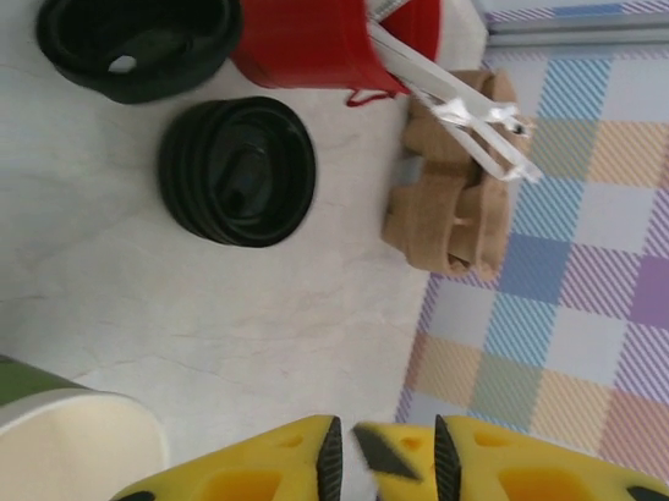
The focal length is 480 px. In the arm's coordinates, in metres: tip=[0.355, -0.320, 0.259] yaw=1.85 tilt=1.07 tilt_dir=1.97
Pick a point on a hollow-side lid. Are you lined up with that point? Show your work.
Hollow-side lid: pixel (136, 31)
Going straight down, the gripper lands: left of the picture
Offset right in the picture ≈ 0.119 m
Offset up in the picture ≈ 0.093 m
Picture right, in the arm's axes = (cos(yaw), sin(yaw)) = (cos(1.85), sin(1.85)) = (-0.276, 0.961)
Picture up, in the arm's axes = (-sin(yaw), cos(yaw)) = (-0.961, -0.276)
Move = offset right × picture right + offset up × picture up = 0.119 × (-0.276, 0.961) + 0.093 × (-0.961, -0.276) = (-0.122, 0.089) m
Goal = tip + move = (0.355, -0.320) + (-0.122, 0.089) = (0.233, -0.231) m
Distance to move = √((-0.122)² + 0.089²) = 0.151 m
Lined up (within 0.02 m)? 0.151 ≥ 0.02, so no
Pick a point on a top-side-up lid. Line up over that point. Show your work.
Top-side-up lid: pixel (239, 171)
Going straight down, the gripper lands: left of the picture
Offset right in the picture ≈ 0.154 m
Offset up in the picture ≈ 0.013 m
Picture right, in the arm's axes = (cos(yaw), sin(yaw)) = (cos(1.85), sin(1.85)) = (-0.276, 0.961)
Picture up, in the arm's axes = (-sin(yaw), cos(yaw)) = (-0.961, -0.276)
Move = offset right × picture right + offset up × picture up = 0.154 × (-0.276, 0.961) + 0.013 × (-0.961, -0.276) = (-0.055, 0.144) m
Goal = tip + move = (0.355, -0.320) + (-0.055, 0.144) = (0.300, -0.176) m
Distance to move = √((-0.055)² + 0.144²) = 0.154 m
Already lined up (within 0.02 m)? 0.154 ≥ 0.02, so no
